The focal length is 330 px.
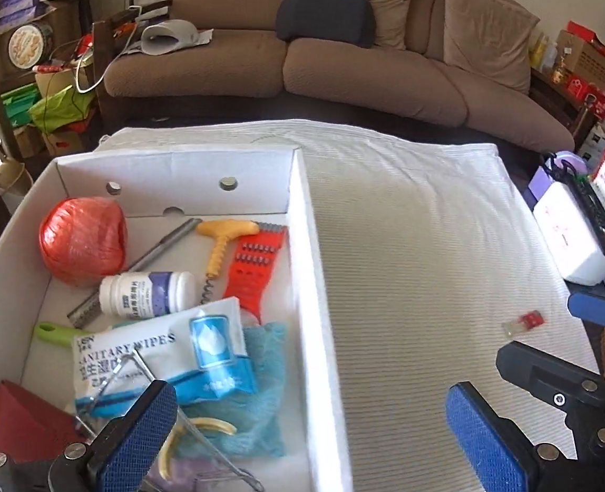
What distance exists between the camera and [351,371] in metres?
0.293

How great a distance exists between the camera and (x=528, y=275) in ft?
1.351

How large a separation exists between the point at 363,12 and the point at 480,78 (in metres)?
0.601

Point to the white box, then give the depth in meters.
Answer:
[314, 273], 0.238 meters

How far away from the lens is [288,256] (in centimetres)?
36.8

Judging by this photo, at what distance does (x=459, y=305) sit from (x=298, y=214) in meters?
0.224

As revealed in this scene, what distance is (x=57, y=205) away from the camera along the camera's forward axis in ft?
0.873

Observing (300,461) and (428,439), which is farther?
(428,439)

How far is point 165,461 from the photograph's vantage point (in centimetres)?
18.0

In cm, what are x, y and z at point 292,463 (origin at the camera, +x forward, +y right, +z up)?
(22.7, -1.0, -18.0)

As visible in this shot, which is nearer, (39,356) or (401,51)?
(39,356)

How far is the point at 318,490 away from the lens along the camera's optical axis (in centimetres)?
19.8

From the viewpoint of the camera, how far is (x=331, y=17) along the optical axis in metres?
1.047

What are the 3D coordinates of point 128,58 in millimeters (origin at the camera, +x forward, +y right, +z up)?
(853, -583, 655)

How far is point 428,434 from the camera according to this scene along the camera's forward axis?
0.255 m

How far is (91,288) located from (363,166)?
434 mm

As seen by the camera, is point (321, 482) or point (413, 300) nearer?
point (321, 482)

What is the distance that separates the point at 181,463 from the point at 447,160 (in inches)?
25.10
